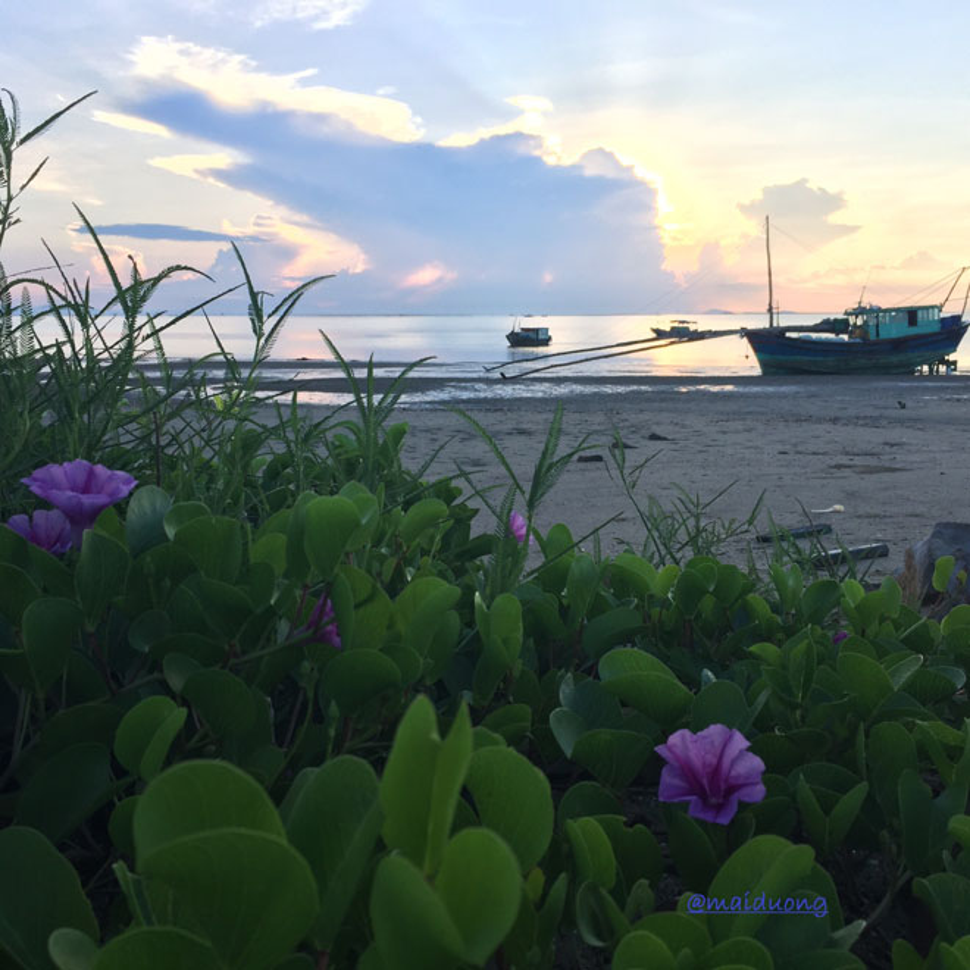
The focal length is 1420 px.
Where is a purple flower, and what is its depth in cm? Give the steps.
Pixel: (80, 491)
Edge pixels: (21, 479), (128, 493)
Span in pixels = √((128 − 21)² + (493 − 479)²) = 108 px
True span ≈ 5.0 cm
Distance from the camera = focal length × true span / span in pixels = 1420 × 5.0 / 108 = 65.7 cm
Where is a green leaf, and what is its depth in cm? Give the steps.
Pixel: (335, 835)
Edge pixels: (328, 948), (341, 756)
Span in pixels = √((341 − 328)² + (948 − 756)²) = 192 px
True span ≈ 8.3 cm
Distance from the camera = focal length × true span / span in pixels = 1420 × 8.3 / 192 = 61.4 cm
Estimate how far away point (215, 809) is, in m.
0.600
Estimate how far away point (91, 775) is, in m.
0.628
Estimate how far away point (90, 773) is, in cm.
62.8
